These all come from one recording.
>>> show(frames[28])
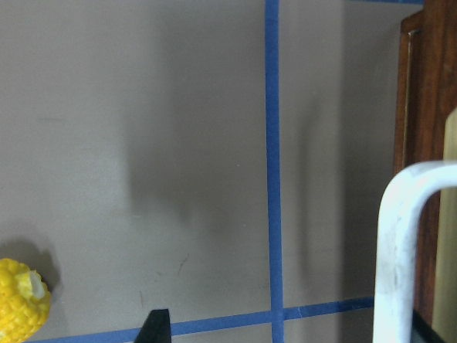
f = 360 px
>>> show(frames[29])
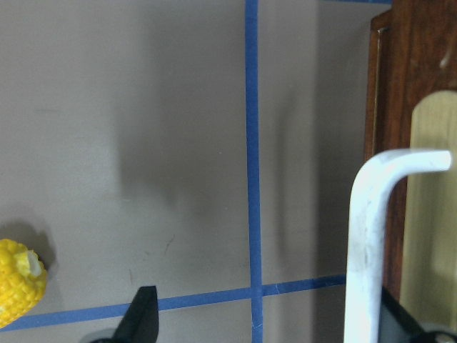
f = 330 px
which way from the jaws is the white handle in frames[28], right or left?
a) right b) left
a
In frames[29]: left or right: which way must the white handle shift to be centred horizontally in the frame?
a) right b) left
b
